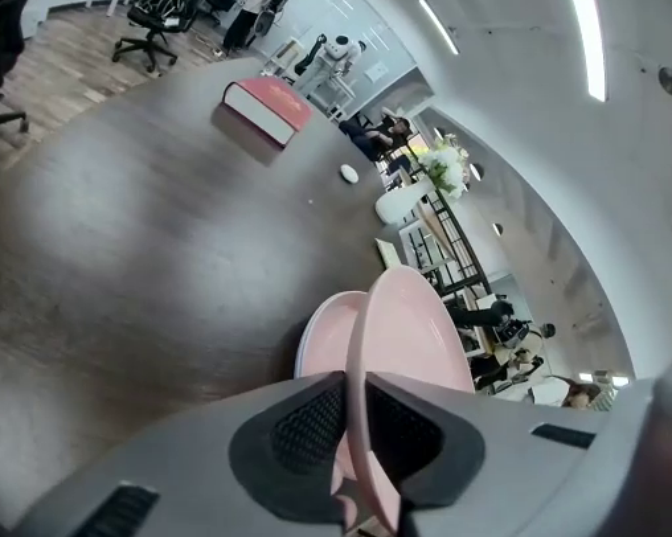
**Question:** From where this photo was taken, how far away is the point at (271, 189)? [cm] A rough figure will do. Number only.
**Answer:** 29

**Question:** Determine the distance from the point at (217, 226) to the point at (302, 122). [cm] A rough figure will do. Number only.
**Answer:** 32

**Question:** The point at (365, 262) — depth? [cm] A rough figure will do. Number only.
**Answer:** 40

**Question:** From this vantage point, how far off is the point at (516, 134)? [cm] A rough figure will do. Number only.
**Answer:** 213

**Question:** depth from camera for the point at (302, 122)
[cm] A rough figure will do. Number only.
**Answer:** 38

